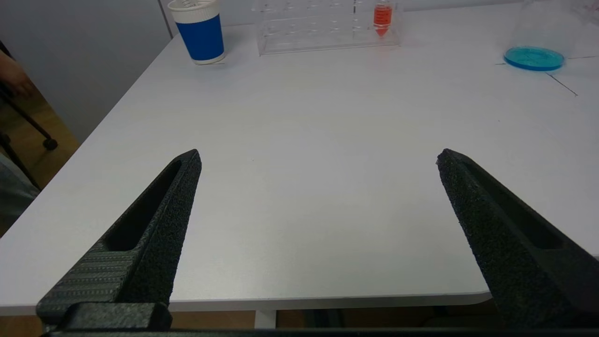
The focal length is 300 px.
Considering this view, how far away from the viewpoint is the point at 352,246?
237 millimetres

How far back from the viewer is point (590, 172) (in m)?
0.271

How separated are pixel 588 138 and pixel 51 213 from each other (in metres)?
0.542

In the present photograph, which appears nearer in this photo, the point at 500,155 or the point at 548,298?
the point at 548,298

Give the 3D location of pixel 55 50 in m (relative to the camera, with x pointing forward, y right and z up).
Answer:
(0.731, -0.590, 0.284)

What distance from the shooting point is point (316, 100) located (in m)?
0.403

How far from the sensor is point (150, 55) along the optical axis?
0.734 m

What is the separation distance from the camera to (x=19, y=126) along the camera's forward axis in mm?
1977

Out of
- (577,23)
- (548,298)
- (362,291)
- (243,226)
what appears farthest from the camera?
(577,23)

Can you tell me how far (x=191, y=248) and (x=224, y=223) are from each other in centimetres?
3.4

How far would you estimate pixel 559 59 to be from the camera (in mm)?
408

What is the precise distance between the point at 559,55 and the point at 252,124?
16.98 inches

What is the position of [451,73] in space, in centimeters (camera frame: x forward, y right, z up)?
(42.8, 22.1, 13.3)

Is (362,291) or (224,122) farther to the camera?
(224,122)

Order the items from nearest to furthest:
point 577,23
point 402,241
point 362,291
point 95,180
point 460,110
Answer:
point 362,291, point 402,241, point 95,180, point 460,110, point 577,23

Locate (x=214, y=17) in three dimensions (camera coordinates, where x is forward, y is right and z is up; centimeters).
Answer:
(48.4, -13.2, 24.0)

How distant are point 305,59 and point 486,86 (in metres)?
0.270

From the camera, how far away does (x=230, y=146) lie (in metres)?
0.346

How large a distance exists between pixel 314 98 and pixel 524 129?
9.57 inches

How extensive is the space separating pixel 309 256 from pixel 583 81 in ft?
1.392

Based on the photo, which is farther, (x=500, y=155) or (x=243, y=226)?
(x=500, y=155)

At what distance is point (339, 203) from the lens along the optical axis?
0.885 feet

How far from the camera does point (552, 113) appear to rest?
33.8 cm
